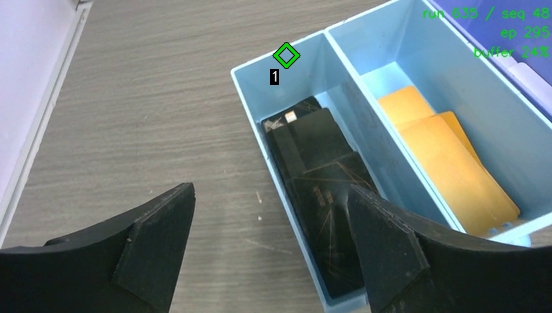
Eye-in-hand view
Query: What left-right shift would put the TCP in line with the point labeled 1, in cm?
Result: right by 1.1
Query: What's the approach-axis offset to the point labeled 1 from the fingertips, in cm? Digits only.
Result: 10.7
